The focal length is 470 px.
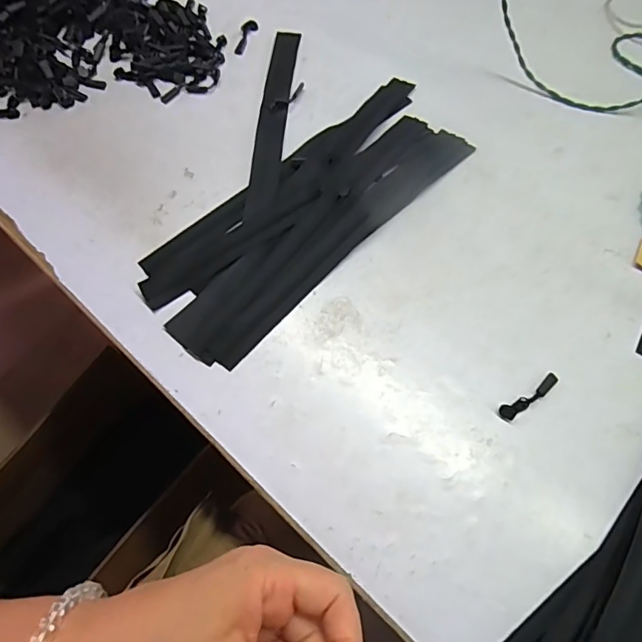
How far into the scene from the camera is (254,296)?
438 millimetres

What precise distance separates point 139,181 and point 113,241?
7.6 cm

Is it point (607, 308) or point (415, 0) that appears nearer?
point (607, 308)

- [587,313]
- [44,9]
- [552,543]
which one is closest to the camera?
[552,543]

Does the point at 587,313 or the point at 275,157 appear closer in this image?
the point at 587,313

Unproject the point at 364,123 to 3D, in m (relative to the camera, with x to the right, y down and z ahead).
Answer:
(0.048, -0.218, 0.522)

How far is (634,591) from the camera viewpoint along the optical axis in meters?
0.333

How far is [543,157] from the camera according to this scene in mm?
511

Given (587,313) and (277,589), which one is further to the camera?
(587,313)

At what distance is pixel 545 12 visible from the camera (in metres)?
0.607

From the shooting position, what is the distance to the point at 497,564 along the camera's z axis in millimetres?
356

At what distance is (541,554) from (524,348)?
165 mm

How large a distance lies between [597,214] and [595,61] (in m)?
0.227

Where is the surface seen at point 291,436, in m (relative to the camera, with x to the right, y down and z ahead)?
(-0.024, 0.096, 0.390)

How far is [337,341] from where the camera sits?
424 millimetres

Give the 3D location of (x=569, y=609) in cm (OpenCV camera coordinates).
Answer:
(17.6, 20.4, 33.5)

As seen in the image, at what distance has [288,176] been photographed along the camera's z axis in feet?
1.601

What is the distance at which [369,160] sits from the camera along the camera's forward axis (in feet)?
1.626

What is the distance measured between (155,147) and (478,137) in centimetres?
35.5

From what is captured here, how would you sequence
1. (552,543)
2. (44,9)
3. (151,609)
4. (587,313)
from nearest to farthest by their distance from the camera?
(151,609) < (552,543) < (587,313) < (44,9)

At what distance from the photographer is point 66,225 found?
0.471 metres

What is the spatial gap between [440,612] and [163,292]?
1.138 feet

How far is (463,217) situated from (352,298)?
0.487 feet
